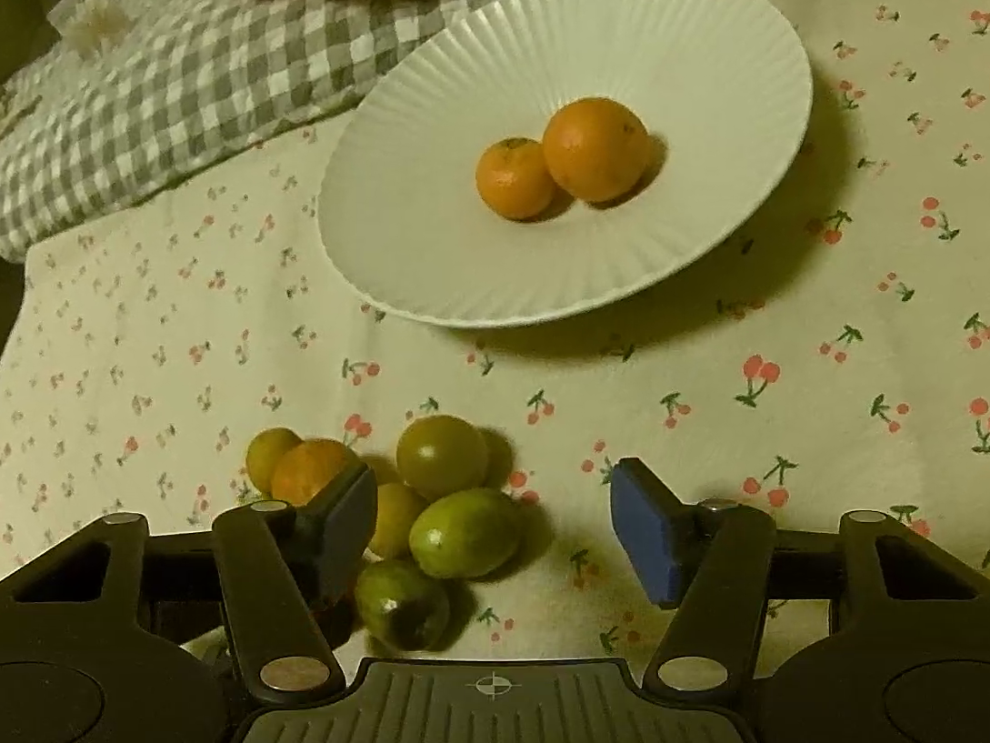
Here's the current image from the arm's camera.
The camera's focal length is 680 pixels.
how wide would u say the green fruit at (x=466, y=535) is
[A] 5cm
[B] 10cm
[C] 7cm
[D] 3cm
Answer: D
How wide must the gripper open to fit around the big orange fruit at (x=597, y=145)?
[A] 1cm
[B] 4cm
[C] 2cm
Answer: B
depth of the green fruit at (x=466, y=535)
[A] 9cm
[B] 20cm
Answer: B
